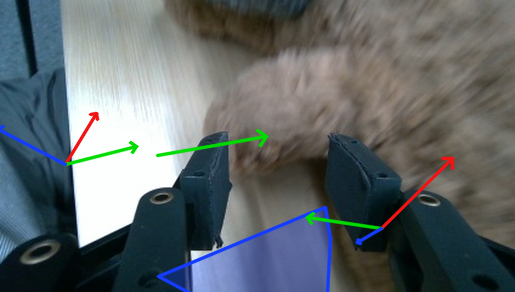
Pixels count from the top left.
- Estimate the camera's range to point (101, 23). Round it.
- About 20 centimetres
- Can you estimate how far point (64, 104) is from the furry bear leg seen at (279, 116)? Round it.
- About 22 centimetres
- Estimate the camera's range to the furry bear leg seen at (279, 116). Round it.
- About 13 centimetres
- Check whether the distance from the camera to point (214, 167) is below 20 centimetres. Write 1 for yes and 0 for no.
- 1
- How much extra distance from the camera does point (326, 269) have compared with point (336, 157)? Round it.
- About 6 centimetres
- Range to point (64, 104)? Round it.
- About 24 centimetres
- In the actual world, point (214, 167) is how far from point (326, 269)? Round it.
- About 11 centimetres
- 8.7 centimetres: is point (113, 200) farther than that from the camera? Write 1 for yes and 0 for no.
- 1
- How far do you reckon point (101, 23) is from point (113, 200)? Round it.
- About 14 centimetres
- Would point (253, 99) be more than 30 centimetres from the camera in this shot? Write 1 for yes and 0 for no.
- 0
